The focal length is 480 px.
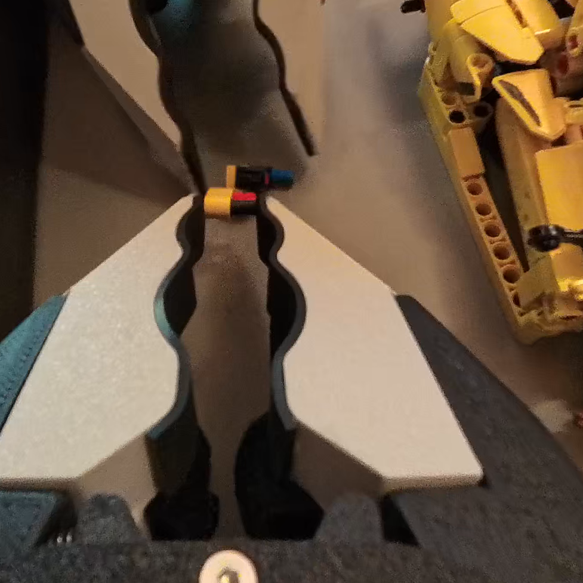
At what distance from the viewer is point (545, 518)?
0.066 metres

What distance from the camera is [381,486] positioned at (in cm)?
6.7

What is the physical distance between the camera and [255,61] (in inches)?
8.04

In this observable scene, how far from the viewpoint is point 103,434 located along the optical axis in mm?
68

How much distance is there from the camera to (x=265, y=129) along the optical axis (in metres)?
0.191

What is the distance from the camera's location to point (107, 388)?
74 millimetres

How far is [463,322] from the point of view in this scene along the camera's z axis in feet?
0.529

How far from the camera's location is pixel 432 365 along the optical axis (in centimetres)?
8.4

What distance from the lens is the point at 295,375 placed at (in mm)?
80
